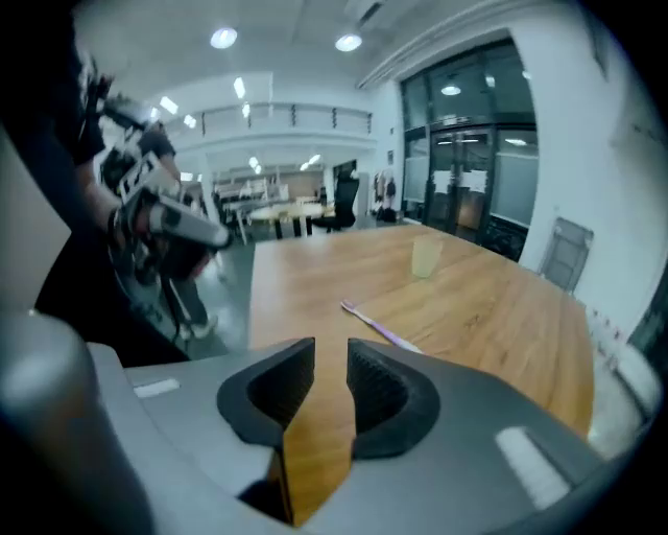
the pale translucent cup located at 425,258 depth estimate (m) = 0.350
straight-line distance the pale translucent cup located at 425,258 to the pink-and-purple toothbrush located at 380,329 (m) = 0.226
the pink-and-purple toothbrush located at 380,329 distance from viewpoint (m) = 0.225
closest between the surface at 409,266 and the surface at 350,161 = surface at 409,266
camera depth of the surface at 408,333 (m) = 0.221
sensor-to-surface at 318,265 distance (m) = 0.435
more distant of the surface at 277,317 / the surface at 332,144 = surface at 332,144
